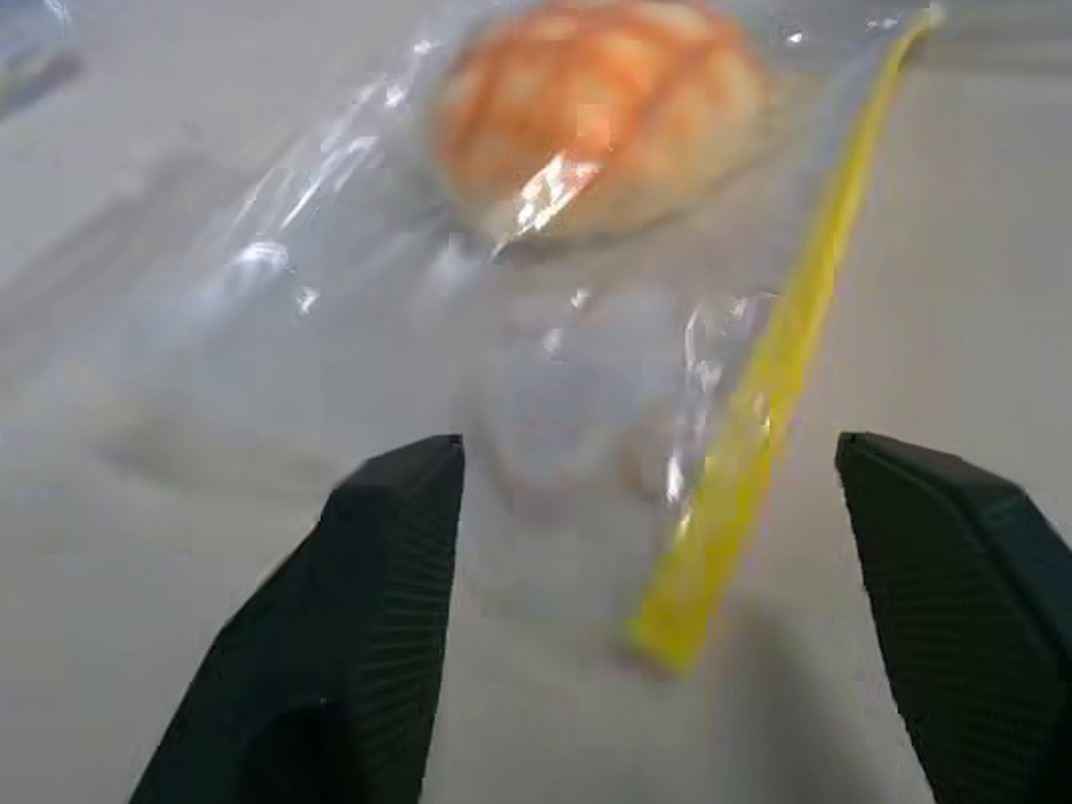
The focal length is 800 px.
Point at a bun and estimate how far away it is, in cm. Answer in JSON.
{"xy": [592, 113], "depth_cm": 19.4}
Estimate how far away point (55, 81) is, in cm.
40.4
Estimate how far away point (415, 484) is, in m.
0.081
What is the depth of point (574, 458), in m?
0.147
